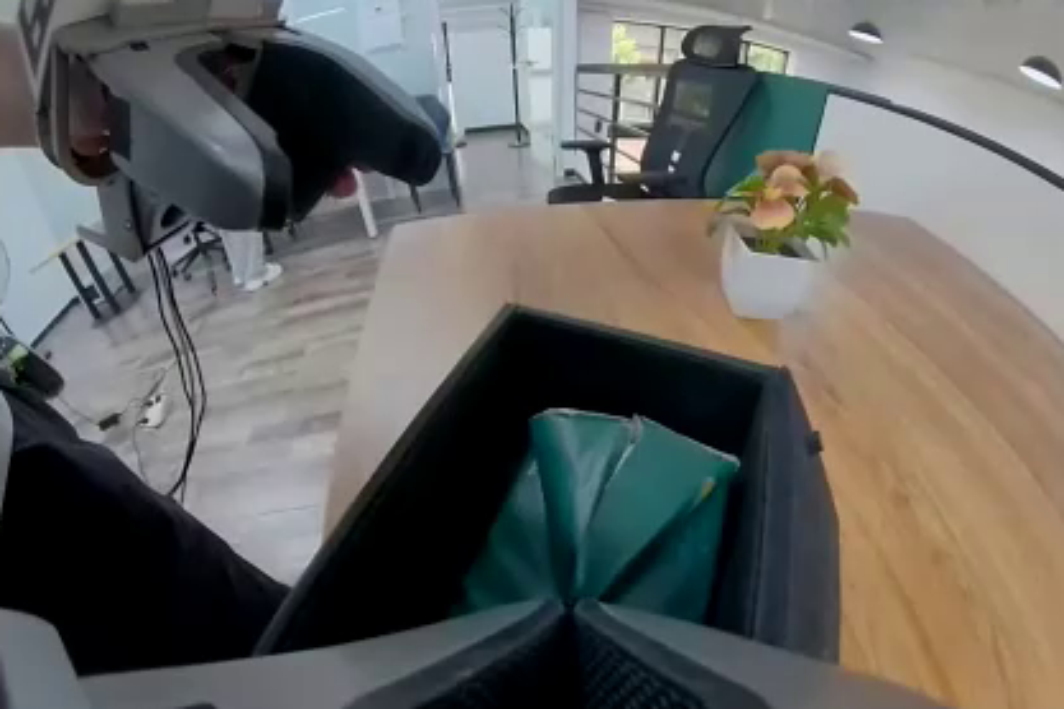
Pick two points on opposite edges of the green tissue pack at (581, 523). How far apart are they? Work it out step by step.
Actual size ≈ 8.0 cm
Edges: (503, 505), (714, 555)
Apparent size = √((714 - 503)² + (555 - 505)²) = 217 px
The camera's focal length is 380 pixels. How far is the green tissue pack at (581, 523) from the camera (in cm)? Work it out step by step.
Depth = focal length × actual size / apparent size = 380 × 8.0 / 217 = 14.0 cm
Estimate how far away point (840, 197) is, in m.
0.247
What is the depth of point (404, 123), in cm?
11.9
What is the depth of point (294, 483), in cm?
107.5
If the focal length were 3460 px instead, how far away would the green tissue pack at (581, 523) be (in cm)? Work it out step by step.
Depth = focal length × actual size / apparent size = 3460 × 8.0 / 217 = 127.6 cm
